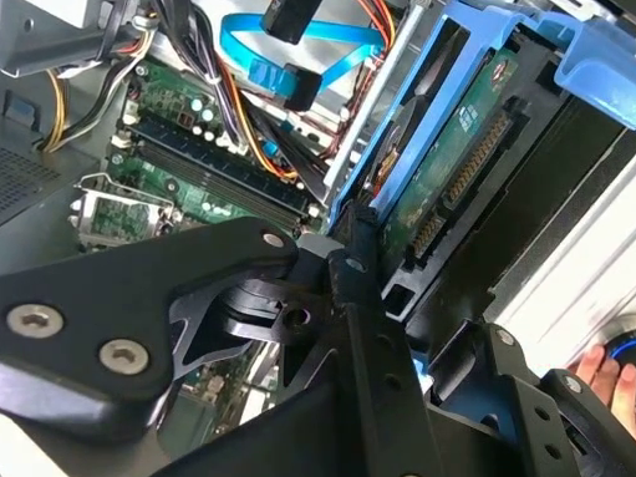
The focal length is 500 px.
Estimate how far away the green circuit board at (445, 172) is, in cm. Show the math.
Actual span ≈ 6.0 cm
Opposite edges: (384, 270), (516, 62)
Span in pixels = sqrt((516 - 384)^2 + (270 - 62)^2) = 246 px
Distance = focal length * actual span / span in pixels = 500 * 6.0 / 246 = 12.2 cm
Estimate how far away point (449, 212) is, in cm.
12.3
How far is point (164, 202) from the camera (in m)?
0.39
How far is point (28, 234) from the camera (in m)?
0.32
